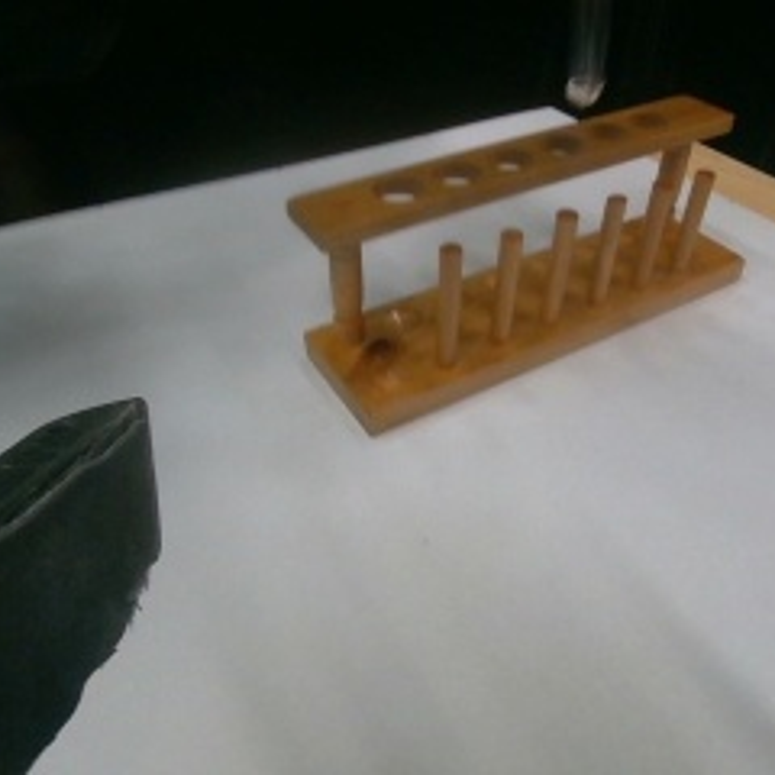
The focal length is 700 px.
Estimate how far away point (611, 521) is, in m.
0.272
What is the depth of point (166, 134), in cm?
82.7
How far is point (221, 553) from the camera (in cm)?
26.1
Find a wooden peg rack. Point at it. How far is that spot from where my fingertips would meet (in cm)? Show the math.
Where the fingertips would meet: at (480, 427), depth ≈ 11.2 cm
Wooden peg rack: at (408, 353), depth ≈ 32.7 cm
Forward = object depth − fingertip depth = 32.7 − 11.2 = 21.5 cm
Right of the fingertips ≈ -1.7 cm
Down from the fingertips ≈ -2.2 cm
Total distance = √(forward² + right² + down²) = √(21.5² + (-1.7)² + (-2.2)²) = 21.7 cm
